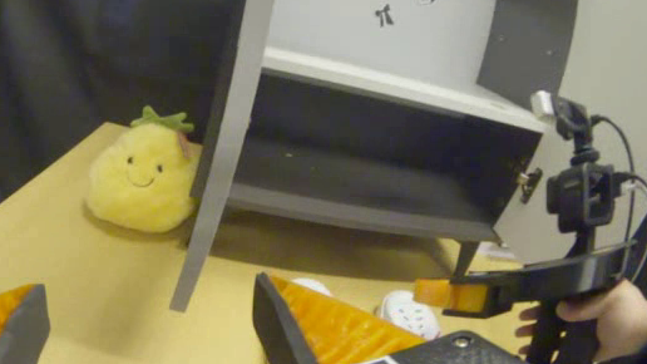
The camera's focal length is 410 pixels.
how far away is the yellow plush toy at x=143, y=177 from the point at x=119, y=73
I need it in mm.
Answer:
Around 468 mm, point to point.
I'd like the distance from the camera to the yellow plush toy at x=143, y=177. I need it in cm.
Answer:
Roughly 53.1 cm from the viewpoint.
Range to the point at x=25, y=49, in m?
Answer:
Approximately 0.742 m.
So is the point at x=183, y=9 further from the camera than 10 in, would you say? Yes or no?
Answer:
Yes
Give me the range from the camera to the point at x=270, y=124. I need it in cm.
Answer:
Looks like 76.9 cm.
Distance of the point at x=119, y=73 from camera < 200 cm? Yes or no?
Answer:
Yes
